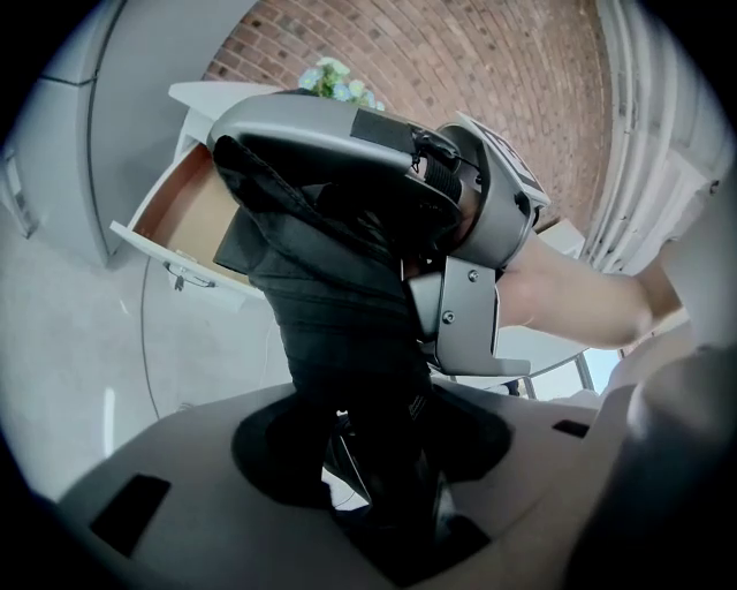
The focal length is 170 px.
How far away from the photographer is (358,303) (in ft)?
0.22

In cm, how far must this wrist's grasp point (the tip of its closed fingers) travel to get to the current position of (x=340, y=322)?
6.3

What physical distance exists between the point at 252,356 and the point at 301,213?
0.85 m

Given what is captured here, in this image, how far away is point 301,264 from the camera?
6.3 centimetres

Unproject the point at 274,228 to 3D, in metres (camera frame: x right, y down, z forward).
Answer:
(-0.038, -0.026, 0.062)

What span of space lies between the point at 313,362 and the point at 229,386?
819 millimetres

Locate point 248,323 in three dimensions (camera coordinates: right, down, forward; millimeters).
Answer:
(-573, 141, 718)

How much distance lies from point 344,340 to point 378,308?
1.9 centimetres

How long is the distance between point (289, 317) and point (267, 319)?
34.56 inches

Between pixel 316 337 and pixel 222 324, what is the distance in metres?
0.85

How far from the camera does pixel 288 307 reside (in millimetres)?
66

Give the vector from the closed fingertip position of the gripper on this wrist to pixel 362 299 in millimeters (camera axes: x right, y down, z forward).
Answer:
(-11, -51, -42)

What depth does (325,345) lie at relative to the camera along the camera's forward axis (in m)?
0.07

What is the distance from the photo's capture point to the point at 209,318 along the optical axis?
595mm

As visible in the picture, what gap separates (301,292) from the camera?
0.07 meters

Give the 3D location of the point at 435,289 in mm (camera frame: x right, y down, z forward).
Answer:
(31, -2, 78)

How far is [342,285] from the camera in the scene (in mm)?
66

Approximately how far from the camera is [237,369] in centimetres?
60.2

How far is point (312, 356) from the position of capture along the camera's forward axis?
66 millimetres
